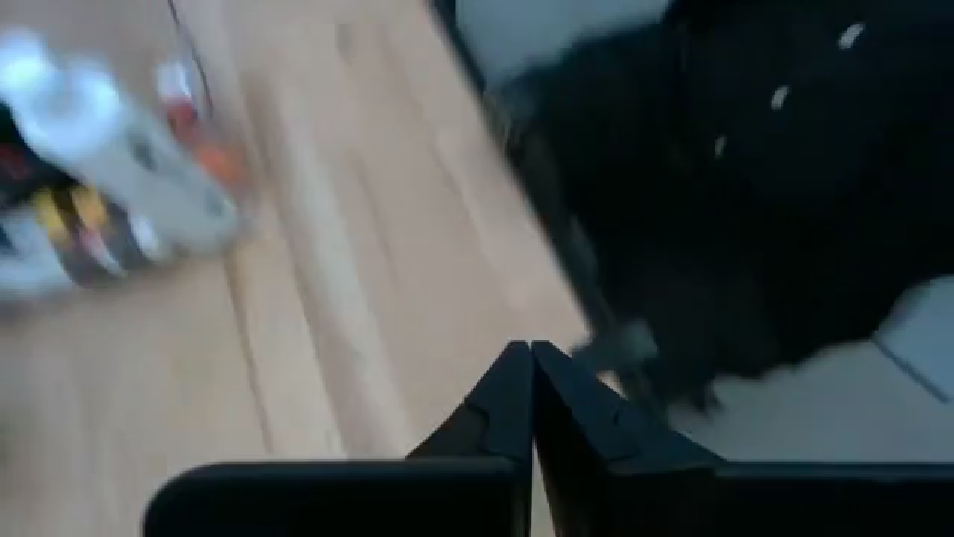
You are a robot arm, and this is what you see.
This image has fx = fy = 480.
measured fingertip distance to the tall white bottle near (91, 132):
25.0 cm
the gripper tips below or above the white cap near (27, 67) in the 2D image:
below
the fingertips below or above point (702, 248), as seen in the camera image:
below
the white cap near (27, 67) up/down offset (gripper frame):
6.9 cm up
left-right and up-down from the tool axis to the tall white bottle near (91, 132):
20.0 cm left; 4.1 cm up
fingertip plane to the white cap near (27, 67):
14.4 cm
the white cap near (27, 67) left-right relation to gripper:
left
